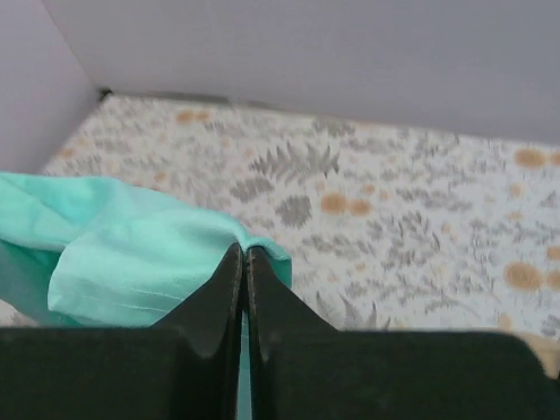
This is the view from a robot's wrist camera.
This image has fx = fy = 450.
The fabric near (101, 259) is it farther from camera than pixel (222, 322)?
Yes

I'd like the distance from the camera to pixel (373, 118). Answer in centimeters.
Approx. 79.0 cm

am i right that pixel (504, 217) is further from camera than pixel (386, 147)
No

